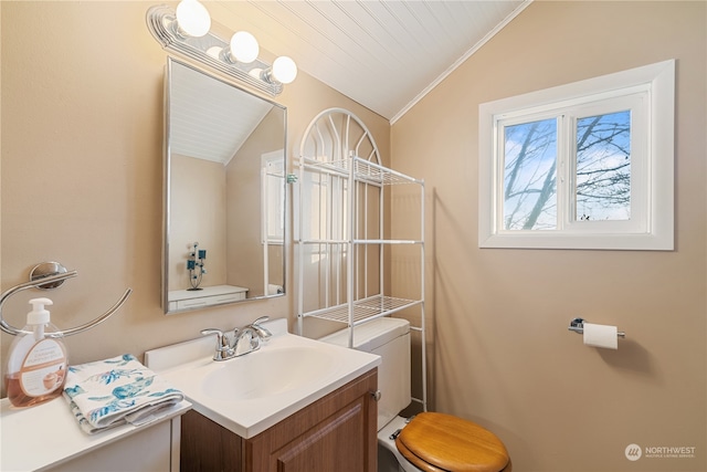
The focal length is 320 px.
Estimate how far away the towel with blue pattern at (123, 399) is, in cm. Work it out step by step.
Edges: (72, 415), (181, 391)
Real size ~ 23.7 cm
Size in pixels = sqrt((181 - 72)**2 + (415 - 391)**2) = 112 px
Distance from the camera = focal length * real size / size in pixels = 320 * 23.7 / 112 = 67.7 cm
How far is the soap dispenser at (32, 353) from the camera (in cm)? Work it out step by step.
Edges: (48, 298), (30, 407)
Real size ~ 24.1 cm
Size in pixels = sqrt((48 - 30)**2 + (407 - 298)**2) = 110 px
Distance from the camera = focal length * real size / size in pixels = 320 * 24.1 / 110 = 70.1 cm
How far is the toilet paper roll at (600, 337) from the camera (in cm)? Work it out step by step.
Edges: (582, 334), (618, 338)
Real size ~ 15.8 cm
Size in pixels = sqrt((618 - 582)**2 + (338 - 334)**2) = 36 px
Distance from the camera = focal length * real size / size in pixels = 320 * 15.8 / 36 = 140.4 cm
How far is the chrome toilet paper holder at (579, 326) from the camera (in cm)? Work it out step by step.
Edges: (571, 321), (624, 337)
Real size ~ 26.5 cm
Size in pixels = sqrt((624 - 571)**2 + (337 - 321)**2) = 55 px
Distance from the camera = focal length * real size / size in pixels = 320 * 26.5 / 55 = 154.2 cm
